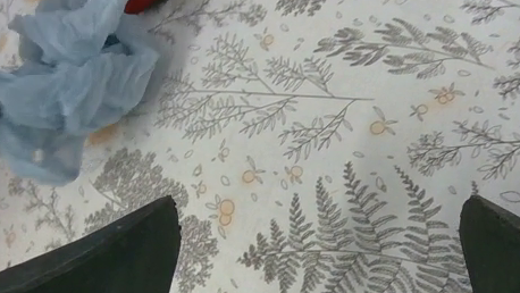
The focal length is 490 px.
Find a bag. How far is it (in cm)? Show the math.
Location: (75, 74)
Edges: (22, 15), (144, 94)
Span in pixels = sqrt((144 - 22)^2 + (94 - 15)^2) = 145 px
Physical span: about 9.3 cm
Distance = focal length * physical span / span in pixels = 490 * 9.3 / 145 = 31.4 cm
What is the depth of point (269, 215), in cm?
29.7
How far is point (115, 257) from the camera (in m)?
0.103
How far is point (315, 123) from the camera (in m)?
0.303
